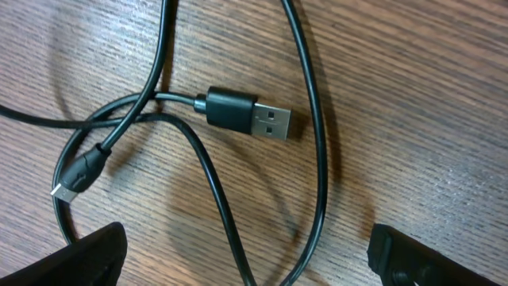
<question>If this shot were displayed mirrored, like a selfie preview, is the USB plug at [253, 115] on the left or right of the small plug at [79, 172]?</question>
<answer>Left.</answer>
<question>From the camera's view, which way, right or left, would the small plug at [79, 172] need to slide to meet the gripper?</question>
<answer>Right.</answer>
